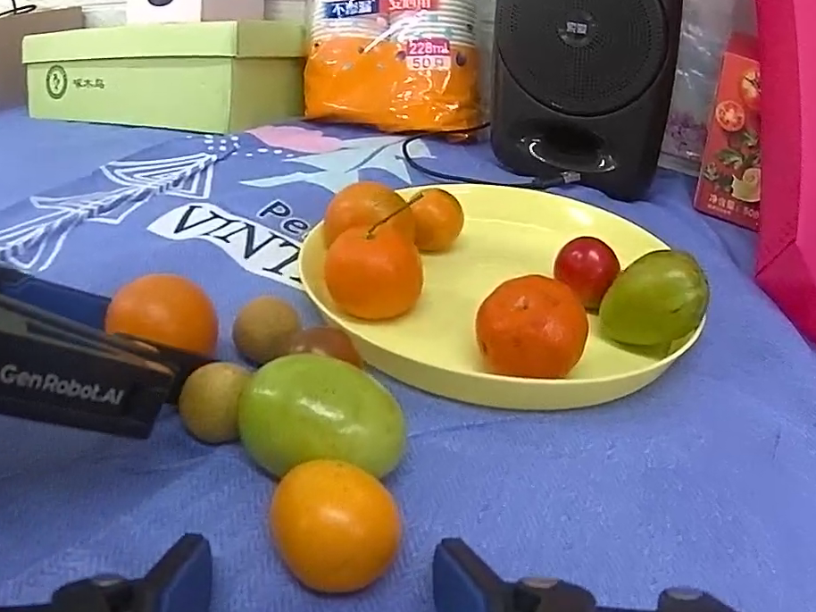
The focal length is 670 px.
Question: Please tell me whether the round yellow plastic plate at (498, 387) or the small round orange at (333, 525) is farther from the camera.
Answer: The round yellow plastic plate

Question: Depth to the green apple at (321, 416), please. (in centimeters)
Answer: 17.9 cm

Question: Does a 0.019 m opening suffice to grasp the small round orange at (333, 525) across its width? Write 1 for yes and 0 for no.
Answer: 0

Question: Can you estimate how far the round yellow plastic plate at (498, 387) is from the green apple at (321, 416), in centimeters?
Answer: 7.4 cm

